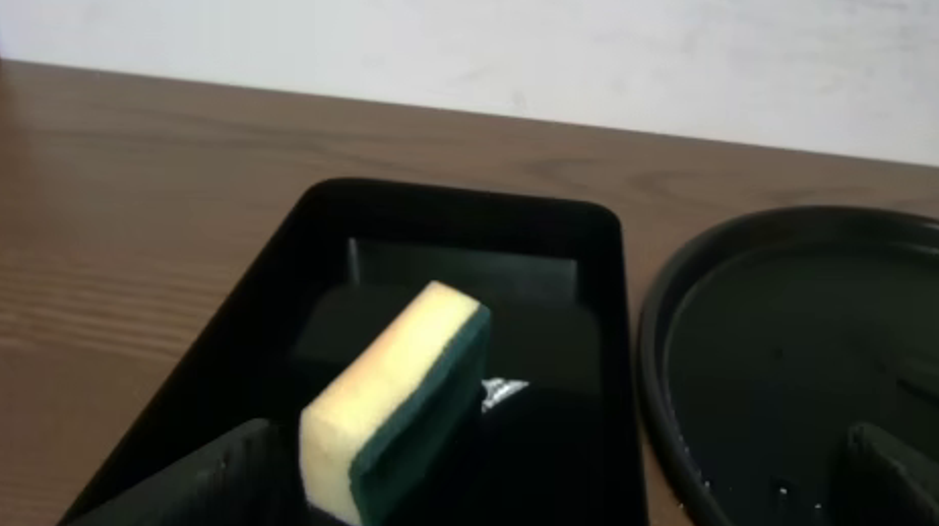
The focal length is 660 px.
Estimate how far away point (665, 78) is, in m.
0.591
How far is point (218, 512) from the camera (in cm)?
7.9
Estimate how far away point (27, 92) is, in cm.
57.1
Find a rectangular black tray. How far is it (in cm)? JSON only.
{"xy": [539, 518], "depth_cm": 26.8}
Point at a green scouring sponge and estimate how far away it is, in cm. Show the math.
Pixel: (381, 419)
Edge pixels: (313, 505), (480, 306)
Size in pixels = √((480 − 313)² + (505 − 306)²) = 260 px
Physical size ≈ 10.1 cm
Depth = focal length × physical size / size in pixels = 660 × 10.1 / 260 = 25.6 cm
